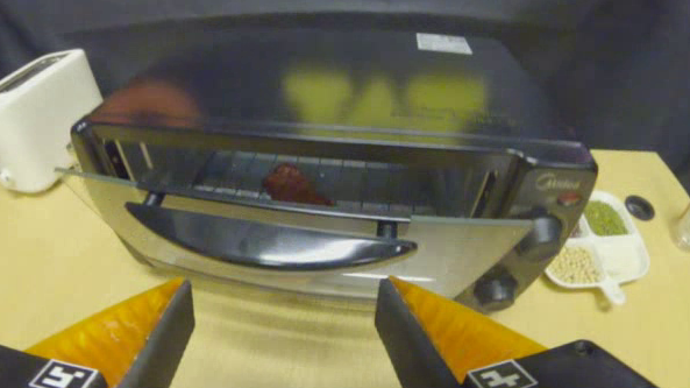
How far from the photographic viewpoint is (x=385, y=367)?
278 mm

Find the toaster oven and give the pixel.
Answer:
(336, 204)

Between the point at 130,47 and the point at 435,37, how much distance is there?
19.89 inches

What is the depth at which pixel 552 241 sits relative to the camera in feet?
0.650

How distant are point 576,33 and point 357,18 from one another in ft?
1.245

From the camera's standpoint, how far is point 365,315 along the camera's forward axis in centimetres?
32.3

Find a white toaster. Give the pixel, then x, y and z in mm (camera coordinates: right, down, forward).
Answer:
(31, 118), at (-405, -98, 353)

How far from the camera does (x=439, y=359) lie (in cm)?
9.9

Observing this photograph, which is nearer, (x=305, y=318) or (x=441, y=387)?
(x=441, y=387)

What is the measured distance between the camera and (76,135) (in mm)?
205

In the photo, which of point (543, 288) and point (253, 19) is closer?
point (543, 288)

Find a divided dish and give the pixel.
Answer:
(598,246)

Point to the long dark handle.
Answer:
(269, 246)

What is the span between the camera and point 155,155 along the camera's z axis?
28.0 cm

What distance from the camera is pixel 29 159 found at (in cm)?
36.7

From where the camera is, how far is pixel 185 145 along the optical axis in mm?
202

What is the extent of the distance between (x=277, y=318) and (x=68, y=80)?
468mm

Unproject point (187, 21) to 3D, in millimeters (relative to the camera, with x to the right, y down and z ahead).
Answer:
(-246, -311, 499)

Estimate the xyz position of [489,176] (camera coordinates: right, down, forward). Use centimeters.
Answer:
(8.2, -0.9, 20.1)

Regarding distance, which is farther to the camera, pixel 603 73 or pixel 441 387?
pixel 603 73

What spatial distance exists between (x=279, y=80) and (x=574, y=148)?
19.8 centimetres
